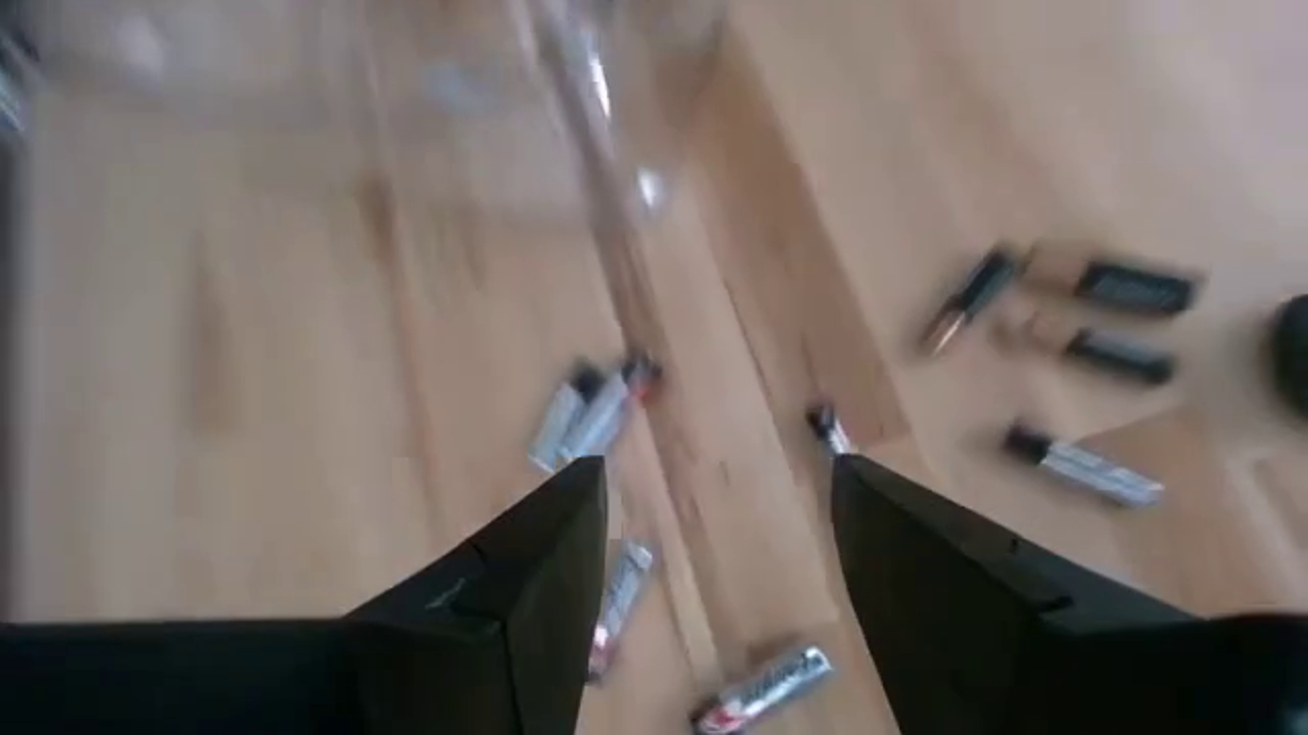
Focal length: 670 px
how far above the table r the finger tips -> roughly 12.9 centimetres
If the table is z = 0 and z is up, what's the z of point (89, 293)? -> roughly 0.0 centimetres
